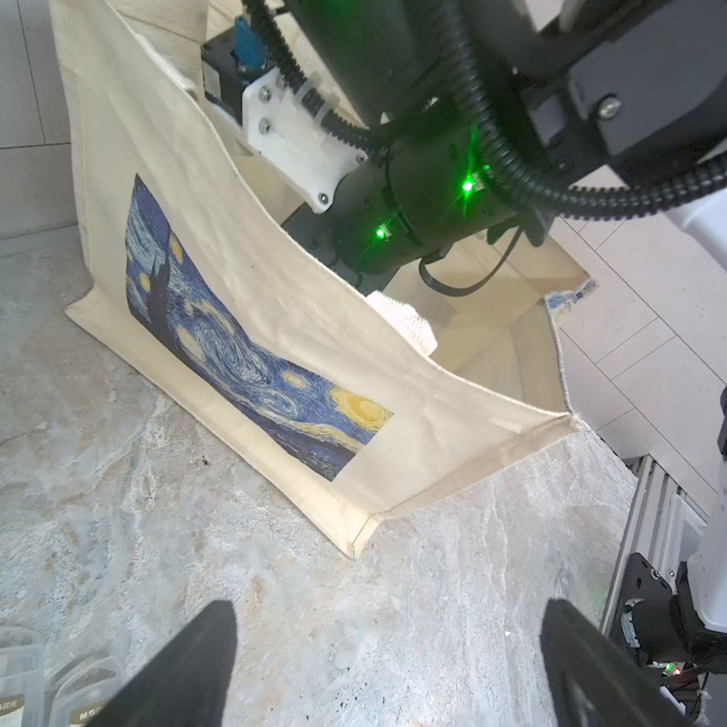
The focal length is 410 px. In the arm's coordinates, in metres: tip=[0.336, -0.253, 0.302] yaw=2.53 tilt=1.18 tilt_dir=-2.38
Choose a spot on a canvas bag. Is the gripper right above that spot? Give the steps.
Canvas bag: at (266, 302)
Spot straight below the gripper: (222, 688)
Gap right in the picture ≈ -0.044 m, after correcting for the viewing angle (in raw pixels, the point is right of the landing spot)
Gap up in the picture ≈ 0.143 m
Picture right, in the arm's axes = (cos(yaw), sin(yaw)) = (cos(2.53), sin(2.53)) = (-0.819, 0.574)
Picture up, in the arm's axes = (-sin(yaw), cos(yaw)) = (-0.574, -0.819)
Move = gap right × picture right + gap up × picture up = -0.044 × (-0.819, 0.574) + 0.143 × (-0.574, -0.819) = (-0.046, -0.142) m
New position = tip + move = (0.336, -0.253) + (-0.046, -0.142) = (0.290, -0.395) m
Length of the move = √((-0.046)² + (-0.142)²) = 0.149 m
Lined up (within 0.02 m)? 0.149 ≥ 0.02, so no
